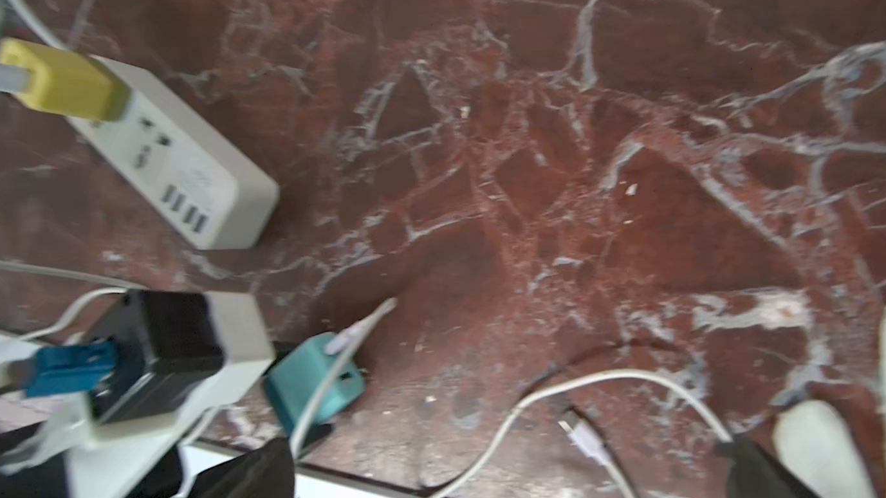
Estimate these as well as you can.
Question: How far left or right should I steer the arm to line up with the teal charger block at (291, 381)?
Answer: 12.7 cm left

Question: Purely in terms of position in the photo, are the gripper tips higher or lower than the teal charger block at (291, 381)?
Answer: lower

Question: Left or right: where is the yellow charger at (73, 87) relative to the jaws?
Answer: left

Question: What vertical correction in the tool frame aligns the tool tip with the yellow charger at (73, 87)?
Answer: 3.4 cm up

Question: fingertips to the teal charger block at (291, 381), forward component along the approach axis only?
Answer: about 12.1 cm

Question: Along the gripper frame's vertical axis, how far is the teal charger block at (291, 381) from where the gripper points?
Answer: 10.9 cm down

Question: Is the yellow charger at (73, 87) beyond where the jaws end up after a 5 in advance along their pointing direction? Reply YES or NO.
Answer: YES

